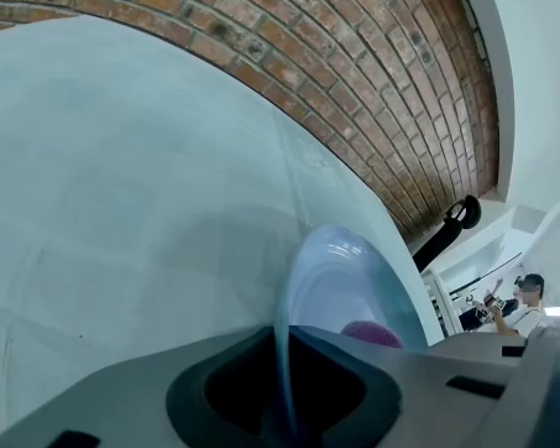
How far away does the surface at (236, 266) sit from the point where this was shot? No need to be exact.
Approx. 128 millimeters.
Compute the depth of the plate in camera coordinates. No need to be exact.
Approx. 168 millimeters.
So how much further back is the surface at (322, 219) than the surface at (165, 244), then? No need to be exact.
Approx. 152 millimeters.
